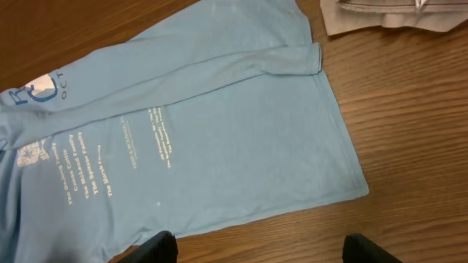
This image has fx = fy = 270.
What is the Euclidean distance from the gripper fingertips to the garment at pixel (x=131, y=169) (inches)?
15.4 inches
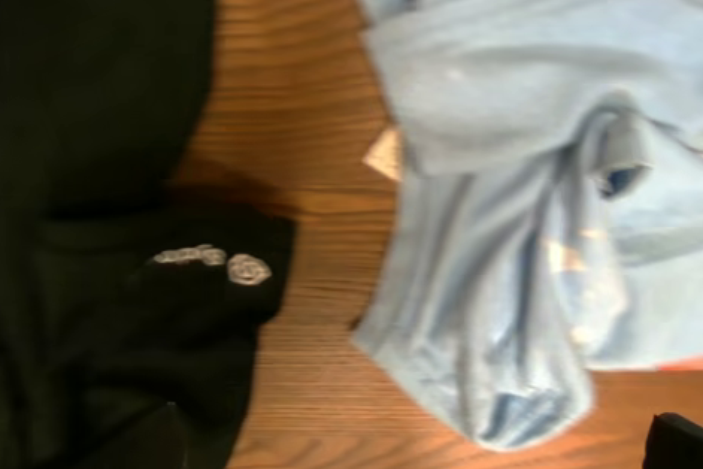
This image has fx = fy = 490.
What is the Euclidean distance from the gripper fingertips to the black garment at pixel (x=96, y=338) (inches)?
8.9 inches
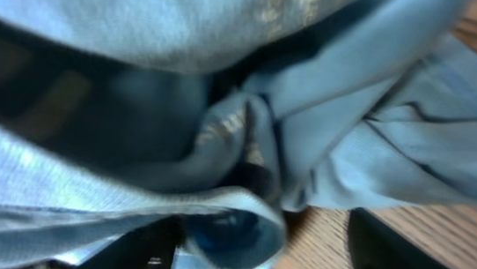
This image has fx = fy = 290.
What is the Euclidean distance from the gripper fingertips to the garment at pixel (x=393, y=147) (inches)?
2.1 inches
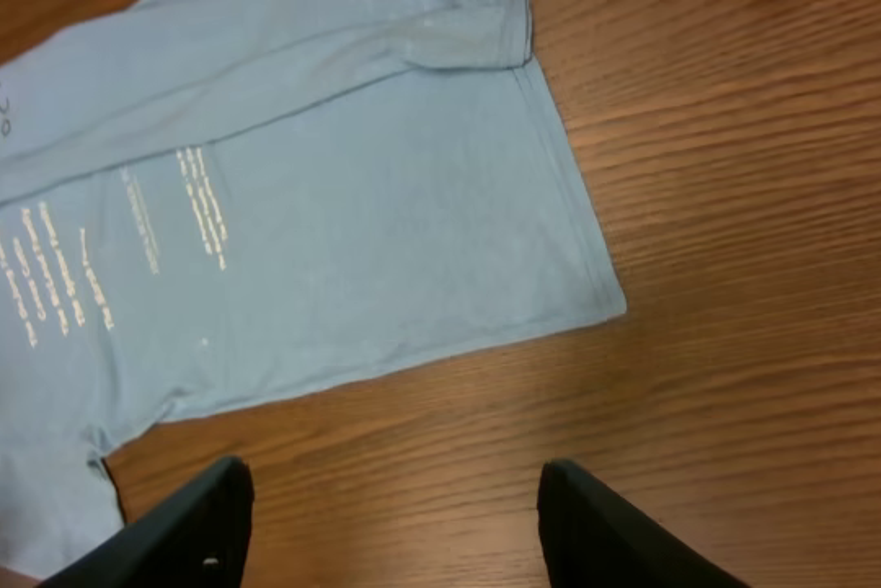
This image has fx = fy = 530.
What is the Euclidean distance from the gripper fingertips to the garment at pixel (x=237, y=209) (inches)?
13.2 inches
